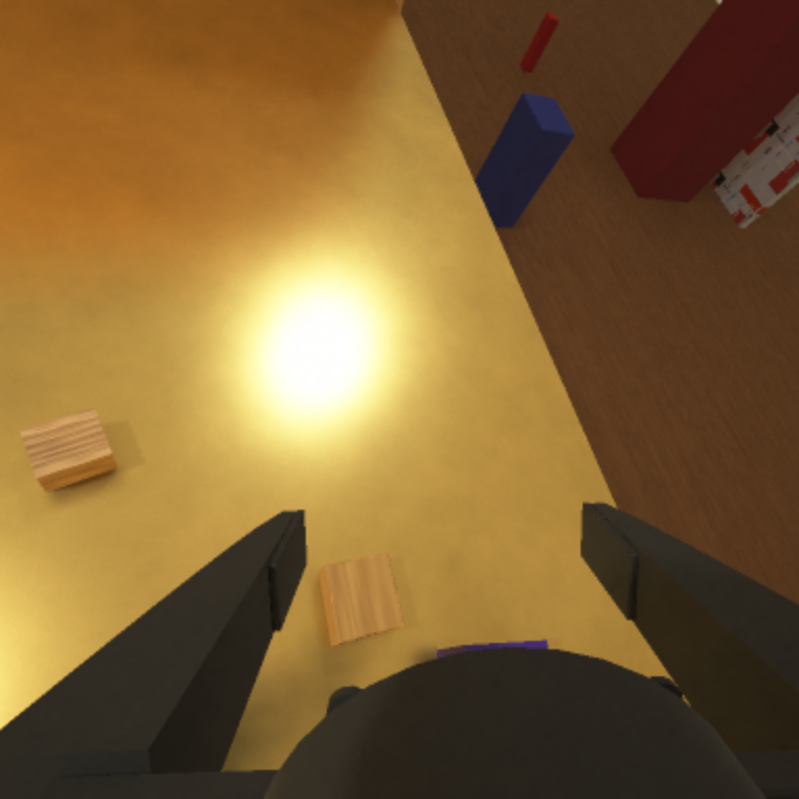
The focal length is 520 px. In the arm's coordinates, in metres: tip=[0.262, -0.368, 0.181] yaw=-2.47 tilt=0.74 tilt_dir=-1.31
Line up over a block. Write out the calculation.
Block: at (361, 598)
Spot straight below the gripper: (347, 594)
Offset right in the image ≈ 0.007 m
Offset up in the image ≈ -0.001 m
Image right, in the arm's axes = (cos(yaw), sin(yaw)) = (cos(-2.47), sin(-2.47)) = (-0.783, -0.622)
Image up, in the arm's axes = (-sin(yaw), cos(yaw)) = (0.622, -0.783)
Move = offset right × image right + offset up × image up = 0.007 × (-0.783, -0.622) + (-0.001) × (0.622, -0.783) = (-0.006, -0.004) m
New position = tip + move = (0.262, -0.368) + (-0.006, -0.004) = (0.256, -0.372) m
Distance to move = √((-0.006)² + (-0.004)²) = 0.007 m
Lined up already (within 0.02 m)? 0.007 < 0.02, so yes
